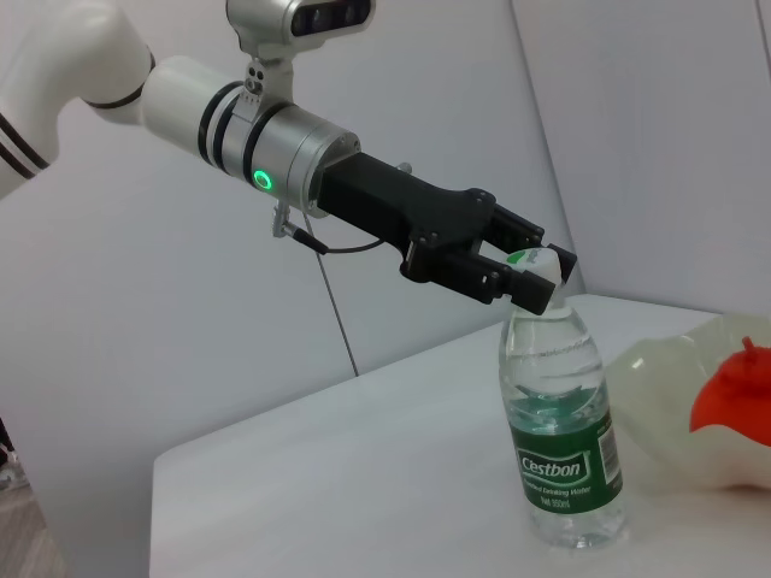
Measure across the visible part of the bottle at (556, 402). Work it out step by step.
True span ≈ 17.6 cm
Edge pixels: (526, 250), (585, 547)
Apparent span = √((585 − 526)² + (547 − 250)²) = 303 px
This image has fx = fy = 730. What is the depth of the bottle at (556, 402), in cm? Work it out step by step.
Depth = focal length × true span ÷ apparent span = 730 × 17.6 ÷ 303 = 42.4 cm
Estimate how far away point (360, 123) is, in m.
0.898
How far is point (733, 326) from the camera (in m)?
0.550
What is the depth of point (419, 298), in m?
0.944
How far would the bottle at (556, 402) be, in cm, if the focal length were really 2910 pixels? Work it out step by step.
Depth = focal length × true span ÷ apparent span = 2910 × 17.6 ÷ 303 = 169.0 cm
